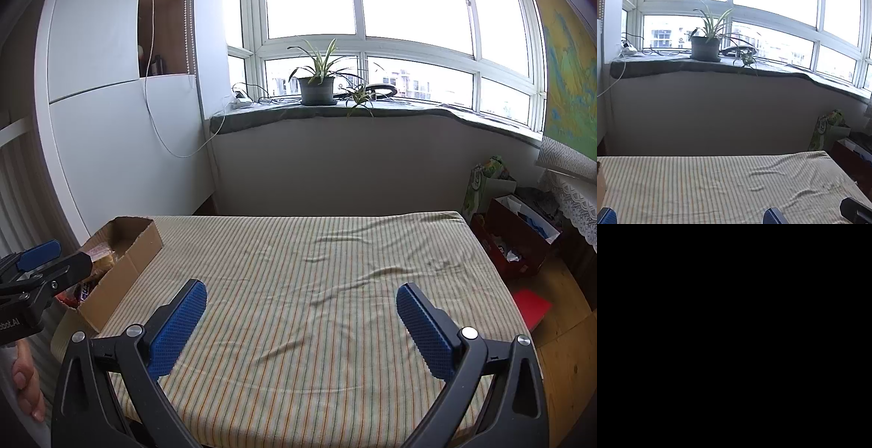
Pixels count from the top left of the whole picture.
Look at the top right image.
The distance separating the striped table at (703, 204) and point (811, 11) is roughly 1937 millimeters.
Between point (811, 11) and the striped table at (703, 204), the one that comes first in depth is the striped table at (703, 204).
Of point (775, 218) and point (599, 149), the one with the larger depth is point (599, 149).
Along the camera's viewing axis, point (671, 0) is 1299 millimeters out.
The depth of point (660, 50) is 1262 millimeters.
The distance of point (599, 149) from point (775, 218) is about 897 millimeters.
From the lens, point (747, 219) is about 320 millimeters away.
